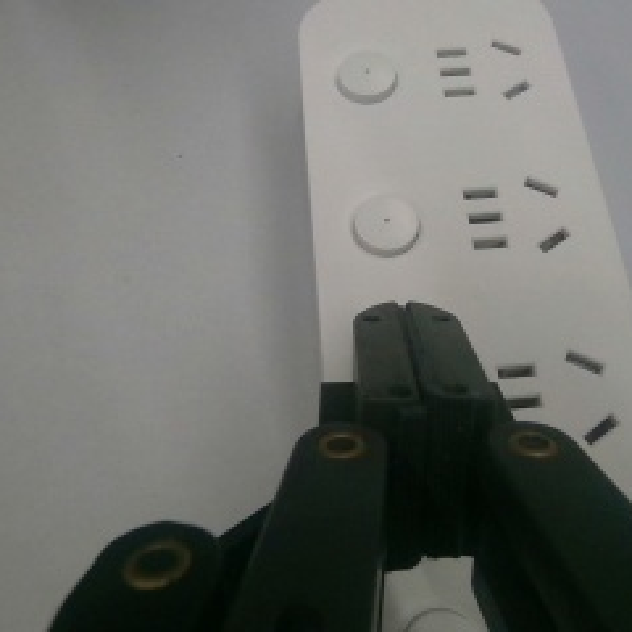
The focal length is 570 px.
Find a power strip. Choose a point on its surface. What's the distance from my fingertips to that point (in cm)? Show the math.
Where the fingertips would meet: at (384, 349), depth ≈ 11.2 cm
Power strip: at (462, 222), depth ≈ 12.9 cm
Forward = object depth - fingertip depth = 12.9 - 11.2 = 1.7 cm
Right of the fingertips ≈ 1.9 cm
Down from the fingertips ≈ -2.7 cm
Total distance = sqrt(forward^2 + right^2 + down^2) = sqrt(1.7^2 + 1.9^2 + (-2.7)^2) = 3.7 cm
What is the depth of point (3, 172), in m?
0.172
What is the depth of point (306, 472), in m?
0.064
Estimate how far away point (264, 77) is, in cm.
18.6
